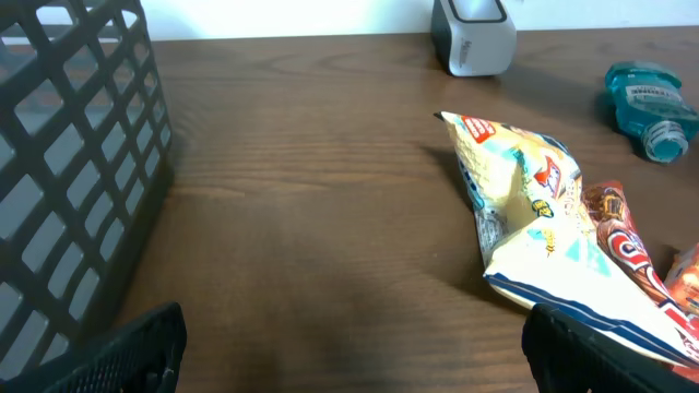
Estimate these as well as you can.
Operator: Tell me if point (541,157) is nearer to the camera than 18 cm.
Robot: no
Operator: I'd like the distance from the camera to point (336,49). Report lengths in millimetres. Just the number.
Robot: 522
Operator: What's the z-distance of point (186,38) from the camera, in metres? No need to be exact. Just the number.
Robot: 0.54
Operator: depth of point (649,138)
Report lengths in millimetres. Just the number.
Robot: 350
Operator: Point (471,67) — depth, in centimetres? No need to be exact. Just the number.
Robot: 46
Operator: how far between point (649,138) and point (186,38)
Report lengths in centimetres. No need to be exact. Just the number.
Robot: 61
